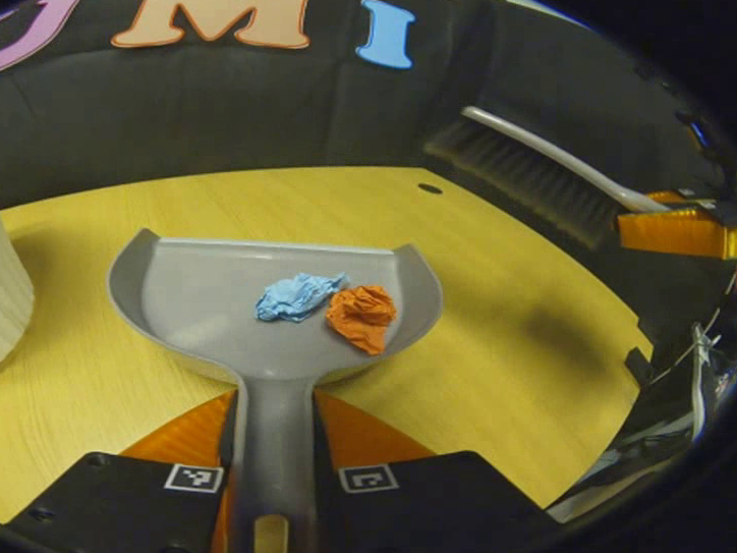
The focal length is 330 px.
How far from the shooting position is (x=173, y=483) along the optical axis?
51mm

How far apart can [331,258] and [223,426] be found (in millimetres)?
187

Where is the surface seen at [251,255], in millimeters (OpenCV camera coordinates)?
(-91, -20, 245)

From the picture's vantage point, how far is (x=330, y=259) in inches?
10.26

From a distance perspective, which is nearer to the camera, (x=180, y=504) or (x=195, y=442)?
(x=180, y=504)

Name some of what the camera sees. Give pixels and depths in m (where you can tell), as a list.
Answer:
- grey dustpan (199, 298)
- crumpled blue paper (295, 296): 0.214 m
- table (514, 339)
- broom (534, 174)

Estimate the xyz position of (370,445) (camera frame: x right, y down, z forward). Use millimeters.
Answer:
(4, 60, 90)

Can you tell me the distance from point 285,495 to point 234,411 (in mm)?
42

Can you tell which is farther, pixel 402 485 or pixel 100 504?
pixel 402 485

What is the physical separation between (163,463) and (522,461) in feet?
0.840

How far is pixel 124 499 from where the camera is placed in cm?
3.9

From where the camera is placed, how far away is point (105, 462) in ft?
0.159

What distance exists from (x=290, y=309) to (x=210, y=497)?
163mm

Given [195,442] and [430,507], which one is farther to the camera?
[195,442]

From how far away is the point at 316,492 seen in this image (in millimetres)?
64

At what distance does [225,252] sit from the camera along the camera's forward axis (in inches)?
9.37

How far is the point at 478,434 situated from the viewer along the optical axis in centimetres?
21.5

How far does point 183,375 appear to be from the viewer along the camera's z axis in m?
0.178
